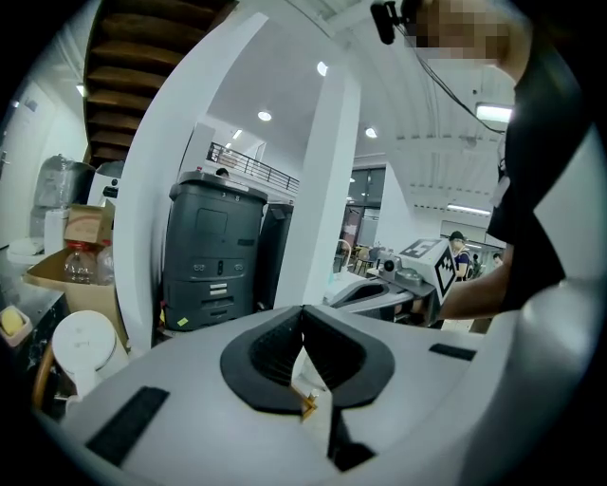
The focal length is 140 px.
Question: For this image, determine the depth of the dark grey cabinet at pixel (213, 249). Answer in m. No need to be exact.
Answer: It's about 0.7 metres away.

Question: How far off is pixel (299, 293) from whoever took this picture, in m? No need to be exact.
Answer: Looks like 0.8 metres.

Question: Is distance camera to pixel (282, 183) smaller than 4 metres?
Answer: no

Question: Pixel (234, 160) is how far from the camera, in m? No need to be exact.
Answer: Pixel (234, 160) sits about 5.1 metres away.

